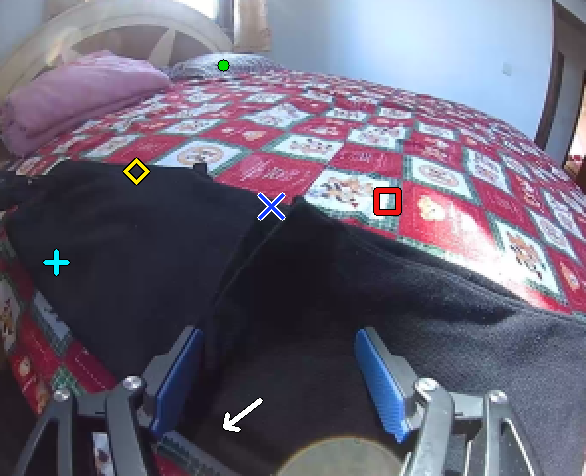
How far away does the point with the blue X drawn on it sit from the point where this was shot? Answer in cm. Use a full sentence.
Relative to the camera, the point with the blue X drawn on it sits at a depth of 17.3 centimetres.

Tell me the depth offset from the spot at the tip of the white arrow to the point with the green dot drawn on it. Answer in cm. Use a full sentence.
The extra depth of the point with the green dot drawn on it over the spot at the tip of the white arrow is 98.9 centimetres.

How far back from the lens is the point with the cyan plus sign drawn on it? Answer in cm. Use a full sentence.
The camera's distance to the point with the cyan plus sign drawn on it comes out to 14.6 centimetres.

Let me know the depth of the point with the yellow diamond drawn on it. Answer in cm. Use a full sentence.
The point with the yellow diamond drawn on it lies at roughly 22.3 centimetres from the camera.

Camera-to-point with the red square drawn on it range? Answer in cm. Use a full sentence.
The camera depth at the point with the red square drawn on it is 22.4 centimetres.

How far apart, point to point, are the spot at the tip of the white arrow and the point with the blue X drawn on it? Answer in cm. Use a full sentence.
The spot at the tip of the white arrow and the point with the blue X drawn on it sit about 13.1 centimetres from each other.

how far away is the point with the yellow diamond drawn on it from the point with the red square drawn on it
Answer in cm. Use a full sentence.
In the real scene, the point with the red square drawn on it and the point with the yellow diamond drawn on it are separated by 23.8 centimetres, point to point.

